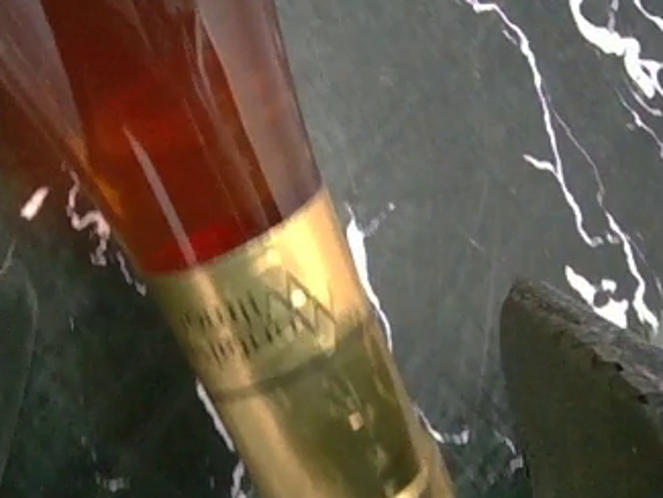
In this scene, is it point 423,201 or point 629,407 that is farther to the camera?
point 423,201

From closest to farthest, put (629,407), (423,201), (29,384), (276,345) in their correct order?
(629,407) < (276,345) < (29,384) < (423,201)

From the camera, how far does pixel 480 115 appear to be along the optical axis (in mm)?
213

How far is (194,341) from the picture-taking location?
4.82 inches

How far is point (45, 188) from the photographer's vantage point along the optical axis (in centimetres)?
15.6

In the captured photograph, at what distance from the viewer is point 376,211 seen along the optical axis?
0.646 ft

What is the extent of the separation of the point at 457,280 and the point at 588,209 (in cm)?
4.8

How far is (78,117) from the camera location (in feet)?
0.361

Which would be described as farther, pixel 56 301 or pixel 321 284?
pixel 56 301

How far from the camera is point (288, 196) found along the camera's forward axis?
0.387 ft

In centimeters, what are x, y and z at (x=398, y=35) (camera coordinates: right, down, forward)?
(1.5, -4.9, 20.0)

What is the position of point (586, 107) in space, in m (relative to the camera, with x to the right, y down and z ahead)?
(0.067, -0.038, 0.234)

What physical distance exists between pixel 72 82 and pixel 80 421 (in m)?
0.075

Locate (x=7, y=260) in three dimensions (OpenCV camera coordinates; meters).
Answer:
(-0.057, 0.002, 0.152)

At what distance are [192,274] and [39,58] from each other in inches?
1.34

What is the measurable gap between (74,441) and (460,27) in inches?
5.00

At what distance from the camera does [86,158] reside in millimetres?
113

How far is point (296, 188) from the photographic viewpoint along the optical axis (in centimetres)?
11.9

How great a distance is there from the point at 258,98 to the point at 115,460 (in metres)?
0.083

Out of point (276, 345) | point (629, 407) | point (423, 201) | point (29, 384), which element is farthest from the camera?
point (423, 201)

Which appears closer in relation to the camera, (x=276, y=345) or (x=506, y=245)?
(x=276, y=345)

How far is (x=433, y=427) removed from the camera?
20.7cm
